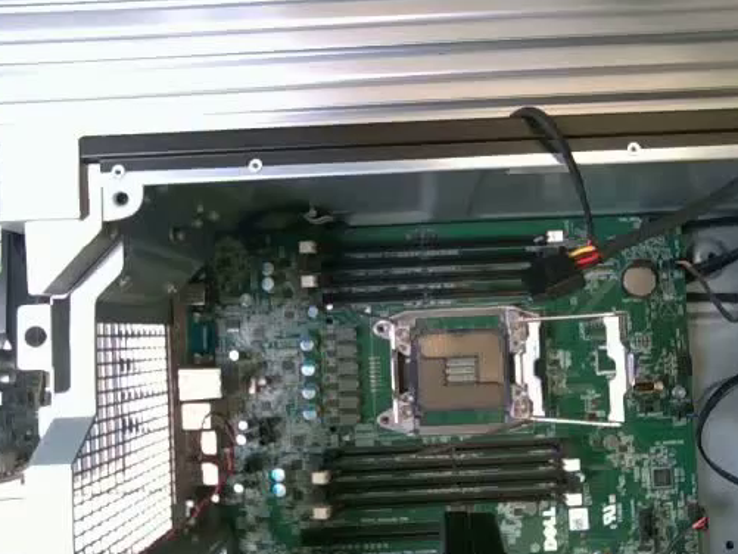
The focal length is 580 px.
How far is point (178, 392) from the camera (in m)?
0.327
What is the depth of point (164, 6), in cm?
38.6
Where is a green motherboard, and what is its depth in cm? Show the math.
Position in the image: (402, 389)
Endpoints: (229, 420), (689, 402)
Apparent size = sqrt((689 - 229)**2 + (420 - 402)**2) = 460 px
Physical size ~ 28.4 cm
Depth = focal length * physical size / apparent size = 580 * 28.4 / 460 = 35.8 cm
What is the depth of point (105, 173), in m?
0.210
